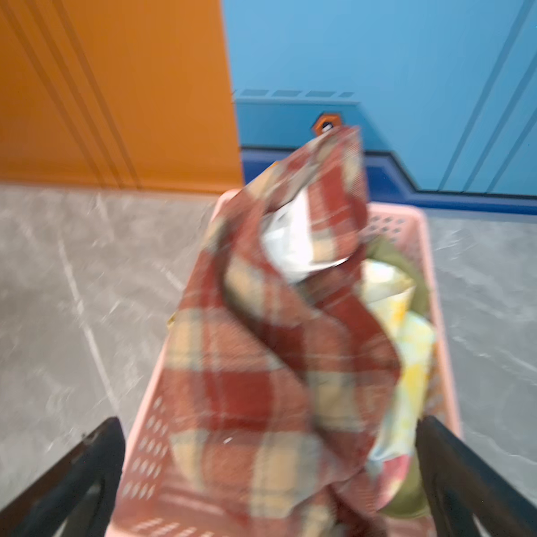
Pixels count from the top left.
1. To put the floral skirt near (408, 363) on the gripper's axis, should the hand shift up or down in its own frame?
Move the gripper down.
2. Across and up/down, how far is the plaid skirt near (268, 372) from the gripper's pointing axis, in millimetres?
You'd move 1 millimetre right and 80 millimetres down.
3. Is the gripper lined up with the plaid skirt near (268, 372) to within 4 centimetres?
no
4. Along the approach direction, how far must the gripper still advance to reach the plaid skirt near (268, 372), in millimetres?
Estimated 101 millimetres.
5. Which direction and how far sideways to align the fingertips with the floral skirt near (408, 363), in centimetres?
Probably 12.1 centimetres right.
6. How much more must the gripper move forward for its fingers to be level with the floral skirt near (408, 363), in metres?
It's 0.130 metres.
